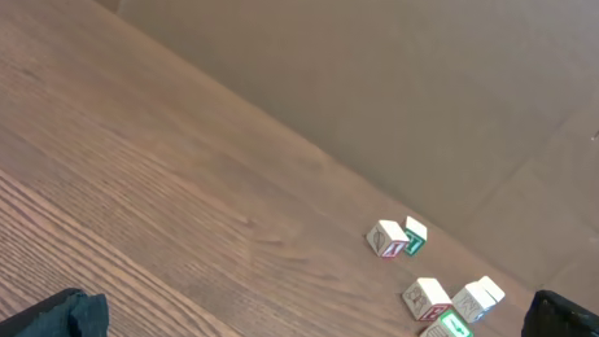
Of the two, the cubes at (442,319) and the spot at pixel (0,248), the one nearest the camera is the spot at pixel (0,248).
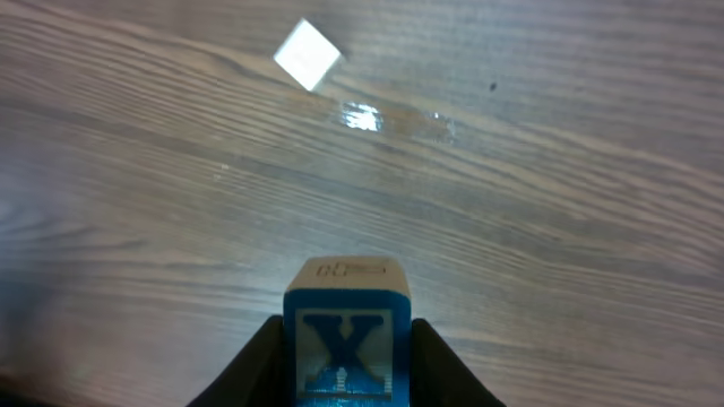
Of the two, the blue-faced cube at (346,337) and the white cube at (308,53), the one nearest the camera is the blue-faced cube.
